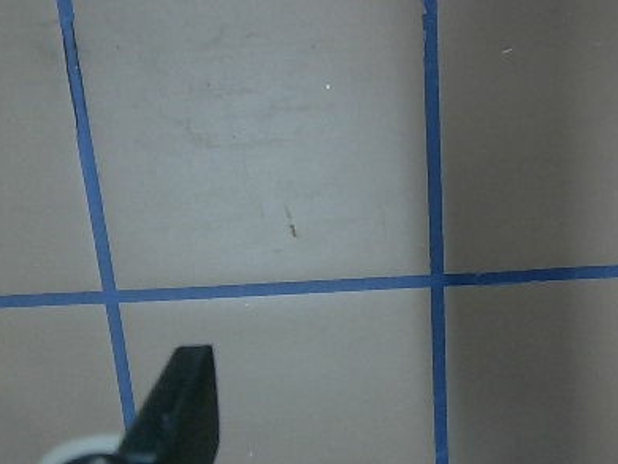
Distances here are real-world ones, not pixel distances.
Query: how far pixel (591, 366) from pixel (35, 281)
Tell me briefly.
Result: approx 17 in
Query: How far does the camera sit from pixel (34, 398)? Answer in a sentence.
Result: I'd say 24 in.
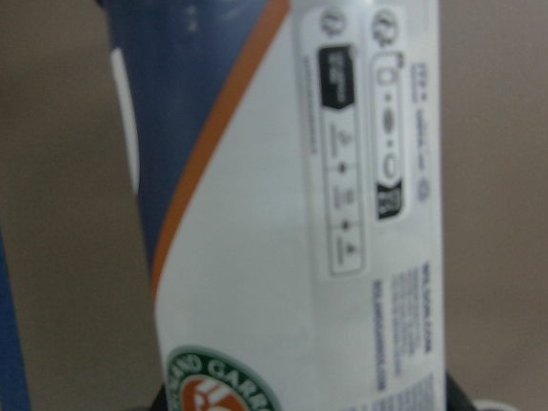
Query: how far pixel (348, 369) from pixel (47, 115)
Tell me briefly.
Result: approx 5 in
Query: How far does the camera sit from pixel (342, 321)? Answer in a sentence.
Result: I'd say 3 in.
